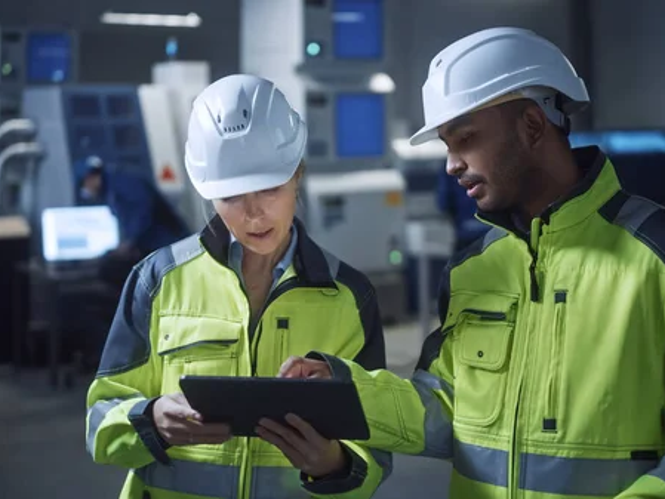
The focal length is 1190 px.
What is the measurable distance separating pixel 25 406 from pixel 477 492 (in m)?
5.44

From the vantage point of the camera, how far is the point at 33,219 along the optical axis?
936 cm

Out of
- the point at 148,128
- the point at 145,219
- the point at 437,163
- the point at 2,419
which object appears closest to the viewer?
the point at 2,419

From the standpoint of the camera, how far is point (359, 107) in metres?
8.47

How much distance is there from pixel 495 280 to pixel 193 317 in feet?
1.64

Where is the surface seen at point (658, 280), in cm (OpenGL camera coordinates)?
(47, -4, -170)

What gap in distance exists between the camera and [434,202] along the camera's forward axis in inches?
437

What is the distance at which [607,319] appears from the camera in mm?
1728

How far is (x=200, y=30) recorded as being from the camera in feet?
54.5

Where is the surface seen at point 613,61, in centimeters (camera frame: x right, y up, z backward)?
(295, 197, -1243)

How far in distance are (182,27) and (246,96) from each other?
1502 centimetres

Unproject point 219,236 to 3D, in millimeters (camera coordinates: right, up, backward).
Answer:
(-193, 23, -2045)

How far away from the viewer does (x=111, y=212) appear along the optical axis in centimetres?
755

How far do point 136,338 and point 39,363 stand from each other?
20.3 ft

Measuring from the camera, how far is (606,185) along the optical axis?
182 centimetres

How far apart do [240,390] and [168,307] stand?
0.32 m

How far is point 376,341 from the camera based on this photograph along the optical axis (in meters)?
2.05

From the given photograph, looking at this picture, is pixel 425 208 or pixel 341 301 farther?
pixel 425 208

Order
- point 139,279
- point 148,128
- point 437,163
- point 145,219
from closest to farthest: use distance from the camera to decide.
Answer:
point 139,279
point 145,219
point 148,128
point 437,163

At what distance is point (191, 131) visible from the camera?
2054mm

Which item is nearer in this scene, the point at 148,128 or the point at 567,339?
the point at 567,339

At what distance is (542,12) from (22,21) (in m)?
6.02

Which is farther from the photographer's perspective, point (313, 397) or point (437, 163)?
point (437, 163)
